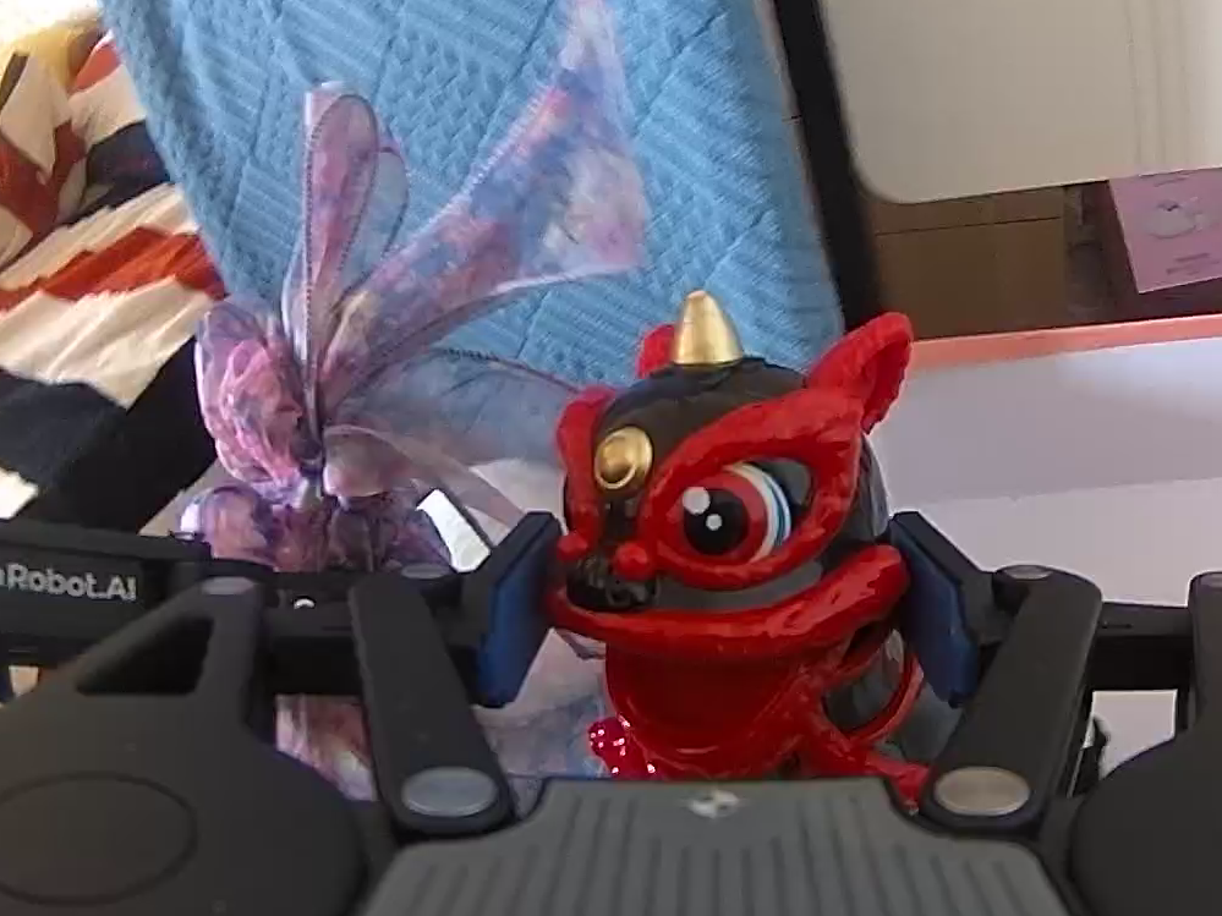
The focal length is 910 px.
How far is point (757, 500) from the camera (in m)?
0.111
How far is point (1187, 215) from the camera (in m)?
0.950
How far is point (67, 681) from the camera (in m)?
0.062
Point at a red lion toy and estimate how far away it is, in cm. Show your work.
Location: (734, 570)
Edge pixels: (558, 556), (888, 545)
Apparent size = sqrt((888 - 558)**2 + (556 - 545)**2) = 330 px
Actual size ~ 4.2 cm
Depth = focal length * actual size / apparent size = 910 * 4.2 / 330 = 11.6 cm
